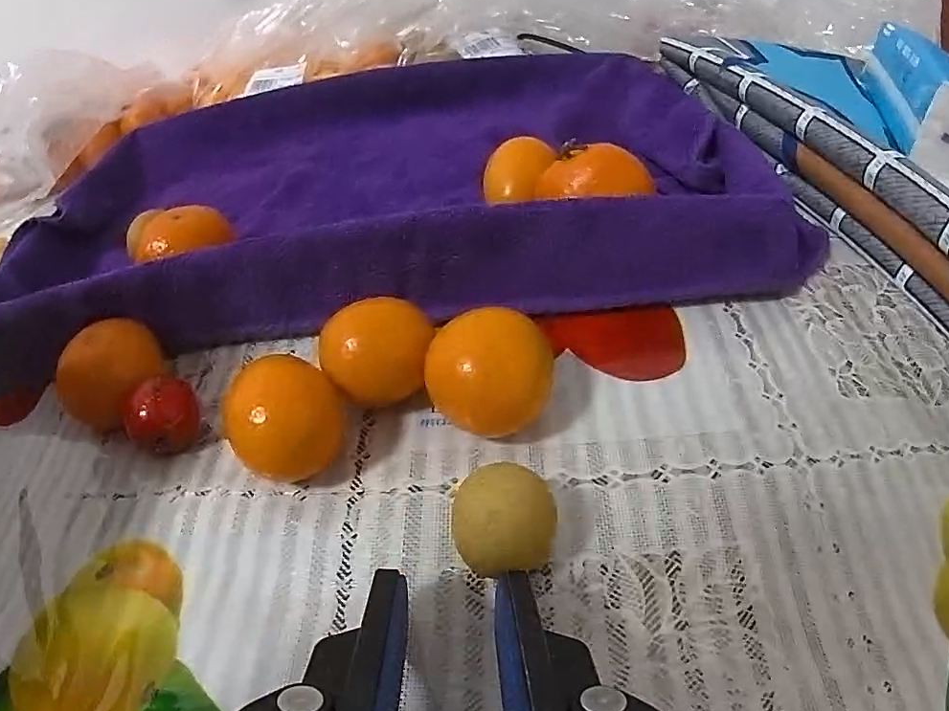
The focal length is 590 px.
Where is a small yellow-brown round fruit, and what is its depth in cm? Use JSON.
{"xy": [500, 511], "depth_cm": 12.3}
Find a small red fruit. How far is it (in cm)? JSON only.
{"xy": [160, 411], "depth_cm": 15.9}
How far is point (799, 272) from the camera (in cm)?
18.4
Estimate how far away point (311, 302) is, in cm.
18.5
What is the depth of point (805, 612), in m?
0.115
